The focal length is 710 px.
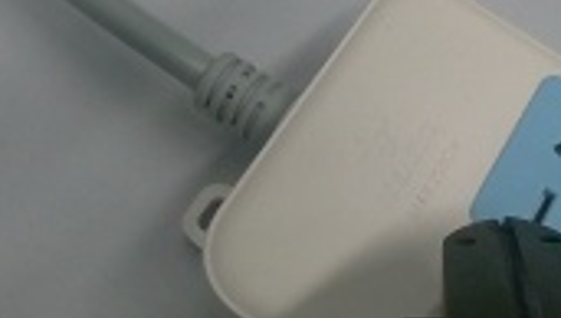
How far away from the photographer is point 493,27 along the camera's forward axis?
0.128 meters

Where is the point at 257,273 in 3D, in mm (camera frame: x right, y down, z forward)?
(-3, 18, 110)

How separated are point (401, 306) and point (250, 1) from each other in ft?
0.266

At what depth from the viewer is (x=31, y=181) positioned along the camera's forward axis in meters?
0.145

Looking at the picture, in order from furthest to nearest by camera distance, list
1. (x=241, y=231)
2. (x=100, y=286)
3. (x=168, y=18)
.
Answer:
(x=168, y=18) > (x=100, y=286) > (x=241, y=231)

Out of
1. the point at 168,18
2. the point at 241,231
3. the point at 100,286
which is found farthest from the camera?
the point at 168,18

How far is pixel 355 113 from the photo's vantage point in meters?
0.121

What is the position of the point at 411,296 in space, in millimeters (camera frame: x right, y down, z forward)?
(20, 21, 109)

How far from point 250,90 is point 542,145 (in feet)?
0.171

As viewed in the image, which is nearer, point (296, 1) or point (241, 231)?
point (241, 231)

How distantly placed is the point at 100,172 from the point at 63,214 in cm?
1.0

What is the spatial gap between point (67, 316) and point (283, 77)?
0.206 feet

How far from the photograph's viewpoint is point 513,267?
0.280 ft

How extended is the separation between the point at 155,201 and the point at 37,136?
2.5 cm

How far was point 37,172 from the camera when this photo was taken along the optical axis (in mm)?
145

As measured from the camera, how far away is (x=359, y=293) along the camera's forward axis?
109 millimetres

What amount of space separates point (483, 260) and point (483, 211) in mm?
29

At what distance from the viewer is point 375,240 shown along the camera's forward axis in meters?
0.112

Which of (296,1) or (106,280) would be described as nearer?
(106,280)

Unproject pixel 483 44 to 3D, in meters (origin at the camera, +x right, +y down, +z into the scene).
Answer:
(0.037, -0.021, 0.127)

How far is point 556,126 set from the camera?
12.0cm

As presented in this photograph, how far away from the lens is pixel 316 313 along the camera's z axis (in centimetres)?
10.8
